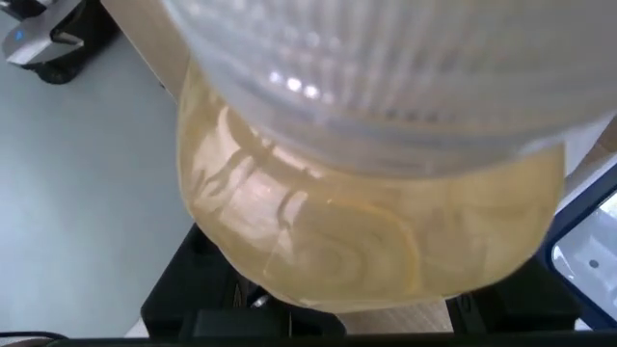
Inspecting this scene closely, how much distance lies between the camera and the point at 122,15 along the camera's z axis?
0.391 metres

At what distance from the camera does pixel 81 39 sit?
1.115 metres

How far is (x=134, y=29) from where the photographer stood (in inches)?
15.05
